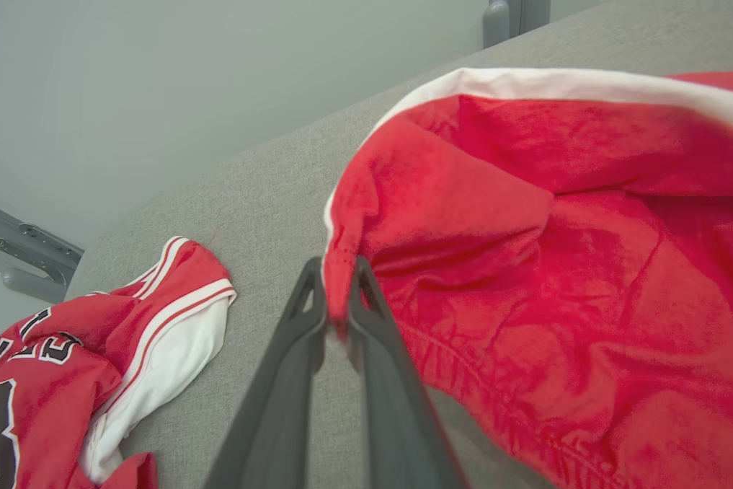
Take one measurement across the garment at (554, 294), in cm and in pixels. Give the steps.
Real size ≈ 16.3 cm
Opposite edges: (554, 69), (554, 483)
Size in pixels = 483 - 69 = 414 px
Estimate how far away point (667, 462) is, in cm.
12.0
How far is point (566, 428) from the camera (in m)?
0.135
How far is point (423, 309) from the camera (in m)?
0.168
